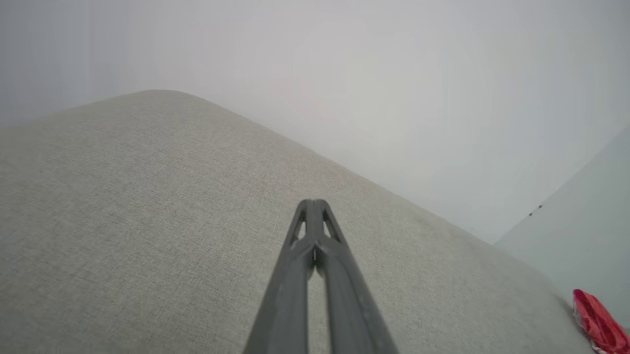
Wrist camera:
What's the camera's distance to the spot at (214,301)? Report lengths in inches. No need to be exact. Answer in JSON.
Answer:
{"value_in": 7}
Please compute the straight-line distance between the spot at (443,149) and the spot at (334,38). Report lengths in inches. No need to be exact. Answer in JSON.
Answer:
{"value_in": 16}
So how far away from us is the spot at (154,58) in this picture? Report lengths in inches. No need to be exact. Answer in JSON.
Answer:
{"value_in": 24}
